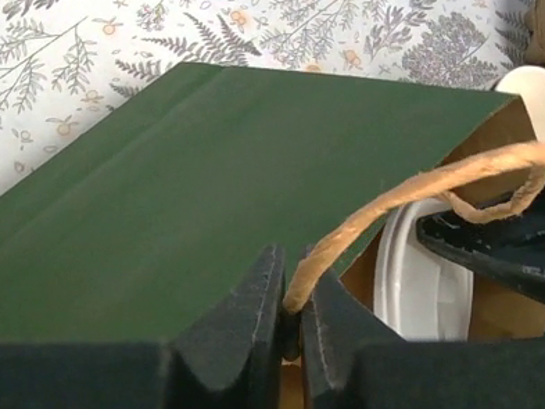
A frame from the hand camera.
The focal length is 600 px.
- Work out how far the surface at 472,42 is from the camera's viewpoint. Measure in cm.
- Roughly 58.6 cm.
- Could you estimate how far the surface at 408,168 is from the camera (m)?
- The depth is 0.202 m.
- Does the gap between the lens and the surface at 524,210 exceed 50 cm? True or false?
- false
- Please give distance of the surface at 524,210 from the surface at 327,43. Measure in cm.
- 35.8 cm
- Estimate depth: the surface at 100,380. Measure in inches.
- It's about 1.4 in away.
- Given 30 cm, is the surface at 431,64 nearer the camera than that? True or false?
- false
